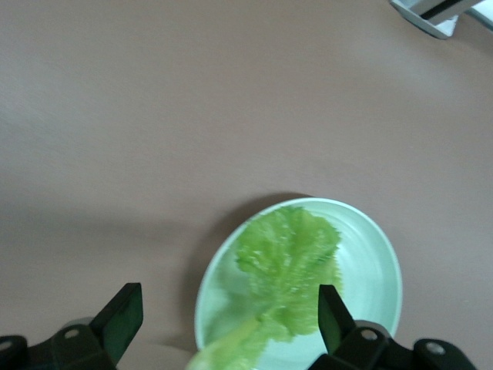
Query: Check: the lettuce lies to the left of the end effector?
1: Yes
2: No
Result: 2: No
Query: The lettuce: how far in front of the fingers, along the direction the hand points?
1: 0.045 meters
2: 0.021 meters
3: 0.201 meters
4: 0.095 meters
Result: 4: 0.095 meters
